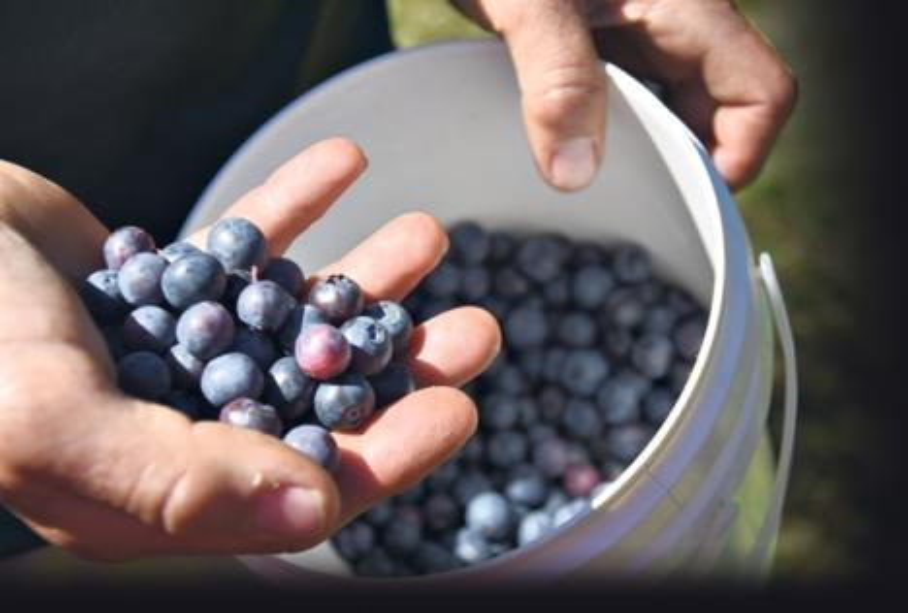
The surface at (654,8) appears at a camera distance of 60.5 centimeters.
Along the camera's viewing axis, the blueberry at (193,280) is 52.5 centimeters out.
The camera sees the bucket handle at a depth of 59.2 centimeters.
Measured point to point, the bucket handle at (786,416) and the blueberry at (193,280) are 18.8 centimeters apart.
